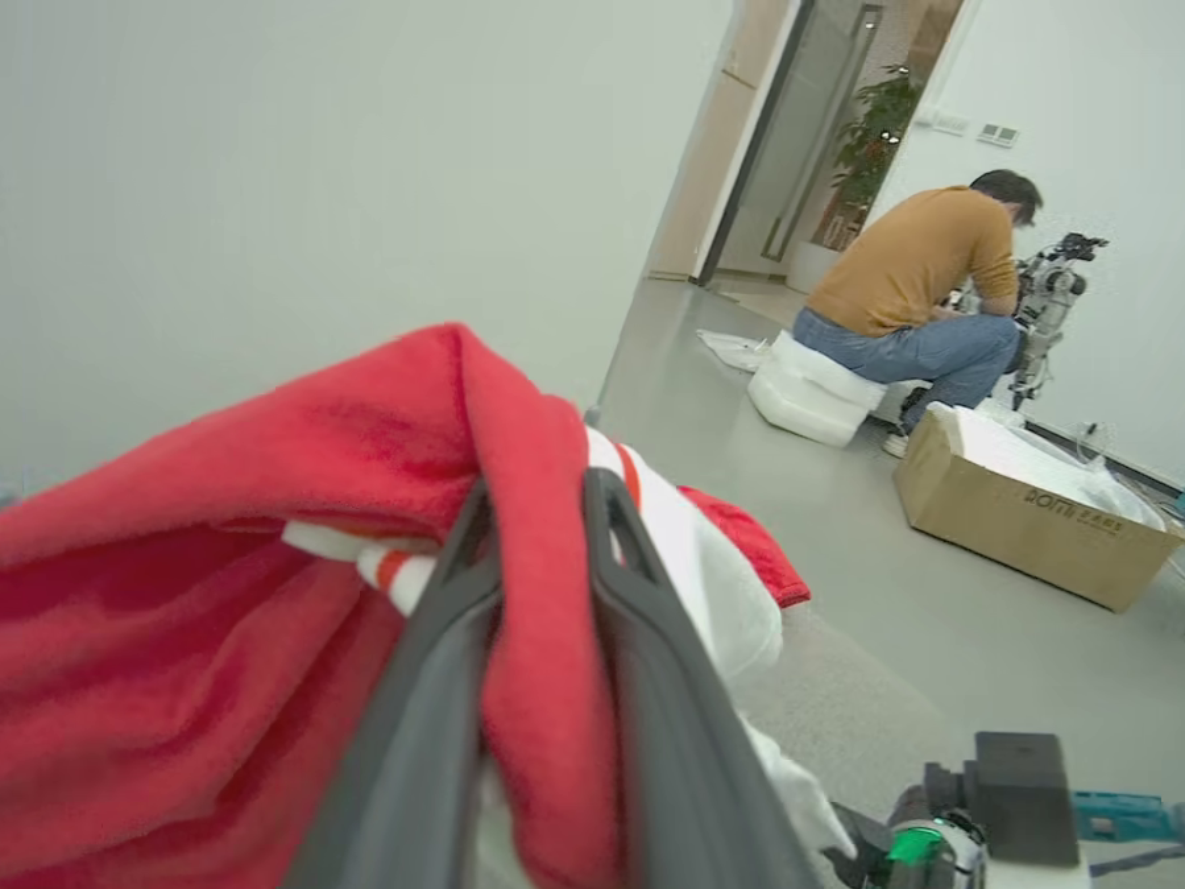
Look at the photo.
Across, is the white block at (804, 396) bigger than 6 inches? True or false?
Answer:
True
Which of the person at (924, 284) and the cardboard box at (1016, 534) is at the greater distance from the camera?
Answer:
The person is further away.
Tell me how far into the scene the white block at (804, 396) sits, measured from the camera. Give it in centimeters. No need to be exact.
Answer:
214 centimeters from the camera.
